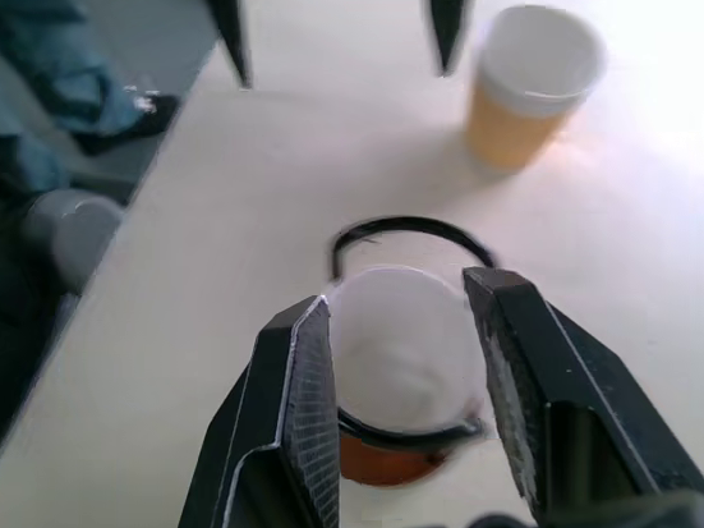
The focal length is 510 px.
> Is the spot at pixel (702, 315) further away from the camera than the spot at pixel (10, 156)?
No
> Order the spot at pixel (481, 182) and the spot at pixel (36, 28) by distance to the camera: which is closest? Answer in a sentence.
The spot at pixel (481, 182) and the spot at pixel (36, 28) differ in depth, and the closer of them is the spot at pixel (481, 182).
> how far away is the spot at pixel (423, 180) from the camera in this shot
Answer in inches. A rough figure will do. Answer in a sentence.
The distance between the lens and the spot at pixel (423, 180) is 14 inches.
> Estimate the distance between the camera and the spot at pixel (436, 188). Answer in inches. A rough figure will do. Answer in a sentence.
The scene depth at the spot at pixel (436, 188) is 14 inches.
> Depth reading at the spot at pixel (694, 280)? Answer in inches. A rough figure will do. Answer in a sentence.
The camera is separated from the spot at pixel (694, 280) by 13 inches.
> Roughly how far is the spot at pixel (481, 182) from the spot at pixel (694, 280) in the actual scene? Answer in inches. A rough figure will do. Answer in a sentence.
The spot at pixel (694, 280) lies at a distance from the spot at pixel (481, 182) of about 6 inches.
> Q: distance between the spot at pixel (436, 188) and the spot at pixel (10, 156)? Answer in inches. A rough figure will do. Answer in a sentence.
The distance of the spot at pixel (436, 188) from the spot at pixel (10, 156) is about 33 inches.
